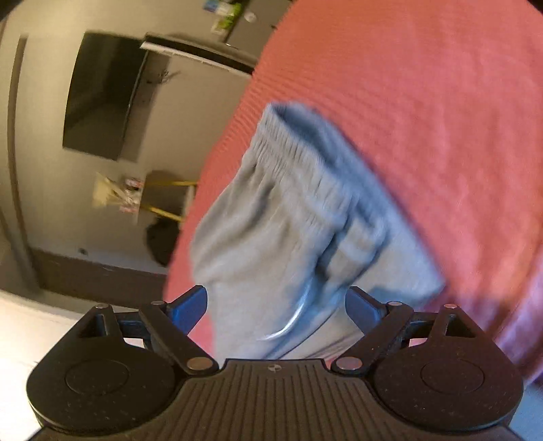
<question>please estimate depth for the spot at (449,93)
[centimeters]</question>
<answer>15.2 cm</answer>
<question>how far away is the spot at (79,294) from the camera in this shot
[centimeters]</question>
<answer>244.4 cm</answer>
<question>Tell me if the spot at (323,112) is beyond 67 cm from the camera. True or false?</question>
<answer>false</answer>
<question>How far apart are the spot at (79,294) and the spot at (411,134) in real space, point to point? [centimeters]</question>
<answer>363.8 cm</answer>
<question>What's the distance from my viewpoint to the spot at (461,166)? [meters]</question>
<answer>0.144 m</answer>
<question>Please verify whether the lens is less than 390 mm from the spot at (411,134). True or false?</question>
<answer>true</answer>
